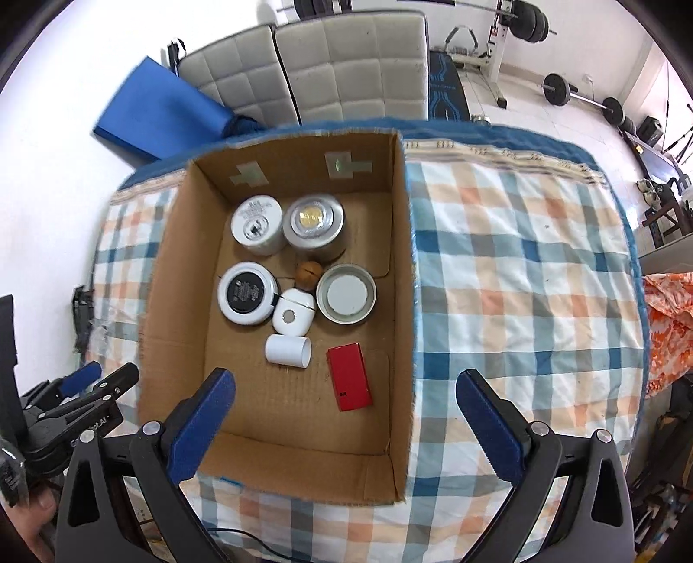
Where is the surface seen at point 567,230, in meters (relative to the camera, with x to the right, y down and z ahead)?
(0.328, -0.094, 0.282)

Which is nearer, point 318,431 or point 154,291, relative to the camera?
point 154,291

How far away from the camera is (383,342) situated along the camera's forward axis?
0.294 meters

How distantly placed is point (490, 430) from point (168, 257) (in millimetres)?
320

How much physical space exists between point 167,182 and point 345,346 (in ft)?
1.556

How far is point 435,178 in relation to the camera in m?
0.334

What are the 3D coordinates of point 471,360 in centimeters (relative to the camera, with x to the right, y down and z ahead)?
(14.5, 7.6, 27.5)

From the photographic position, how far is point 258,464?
0.215m

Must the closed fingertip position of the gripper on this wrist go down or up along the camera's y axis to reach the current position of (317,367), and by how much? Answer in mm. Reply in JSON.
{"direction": "down", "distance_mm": 48}

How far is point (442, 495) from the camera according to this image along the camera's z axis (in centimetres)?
23.5

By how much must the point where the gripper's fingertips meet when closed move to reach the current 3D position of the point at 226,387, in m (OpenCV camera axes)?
(-0.053, 0.005, -0.024)

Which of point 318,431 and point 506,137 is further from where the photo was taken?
point 506,137

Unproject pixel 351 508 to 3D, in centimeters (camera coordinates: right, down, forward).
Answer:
(0.9, 25.8, 24.6)

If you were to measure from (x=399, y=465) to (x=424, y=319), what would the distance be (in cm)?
16.4

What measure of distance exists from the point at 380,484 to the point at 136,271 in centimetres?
50.2

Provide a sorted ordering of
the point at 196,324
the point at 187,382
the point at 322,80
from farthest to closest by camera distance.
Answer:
the point at 322,80
the point at 196,324
the point at 187,382

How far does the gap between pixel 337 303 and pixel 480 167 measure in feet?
0.947

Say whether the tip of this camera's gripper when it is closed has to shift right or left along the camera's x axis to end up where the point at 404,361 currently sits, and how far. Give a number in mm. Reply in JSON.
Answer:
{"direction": "right", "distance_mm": 49}

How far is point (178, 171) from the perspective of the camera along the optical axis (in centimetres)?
42.0

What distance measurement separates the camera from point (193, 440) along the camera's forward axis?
2.83 inches

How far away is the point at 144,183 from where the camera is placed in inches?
17.07

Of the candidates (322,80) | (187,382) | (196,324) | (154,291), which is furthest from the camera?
(322,80)

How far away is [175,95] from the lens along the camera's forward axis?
539 millimetres

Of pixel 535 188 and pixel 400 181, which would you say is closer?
pixel 400 181

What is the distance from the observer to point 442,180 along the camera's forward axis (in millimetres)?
332

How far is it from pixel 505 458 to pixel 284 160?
0.338 metres

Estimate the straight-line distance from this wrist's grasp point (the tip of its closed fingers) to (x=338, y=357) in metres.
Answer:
0.158
